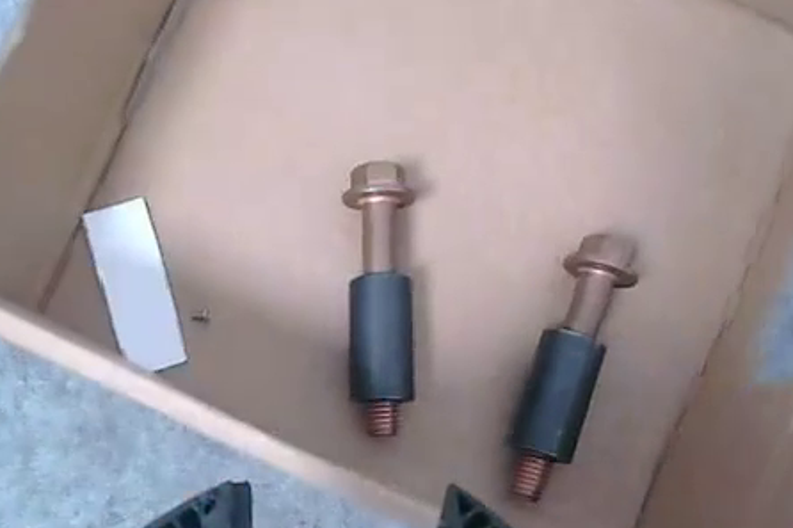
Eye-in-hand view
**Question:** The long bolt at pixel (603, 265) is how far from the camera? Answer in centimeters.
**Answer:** Approximately 22 cm.

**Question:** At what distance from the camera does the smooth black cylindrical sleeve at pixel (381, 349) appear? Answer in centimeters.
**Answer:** Approximately 22 cm.

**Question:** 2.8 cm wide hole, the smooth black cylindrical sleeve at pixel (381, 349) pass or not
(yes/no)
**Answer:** Yes.

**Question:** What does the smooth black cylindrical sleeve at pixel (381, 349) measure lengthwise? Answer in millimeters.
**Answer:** Approximately 35 mm.

